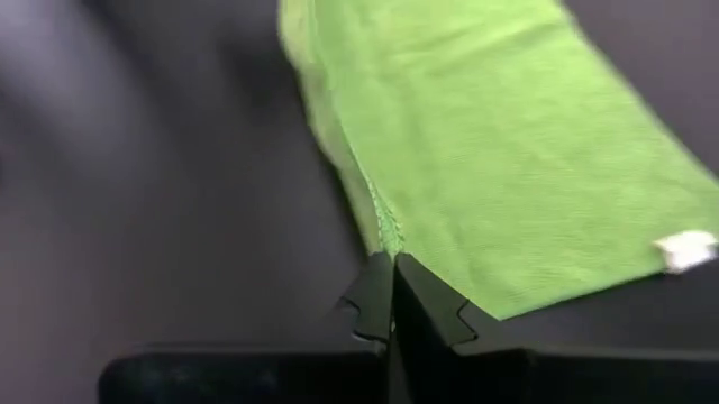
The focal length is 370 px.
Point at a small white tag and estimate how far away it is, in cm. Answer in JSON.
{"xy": [688, 247], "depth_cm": 19.2}
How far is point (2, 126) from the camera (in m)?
0.30
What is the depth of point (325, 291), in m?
0.20
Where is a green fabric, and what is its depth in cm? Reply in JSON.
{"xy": [520, 178], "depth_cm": 22.5}
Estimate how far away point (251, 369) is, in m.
0.04
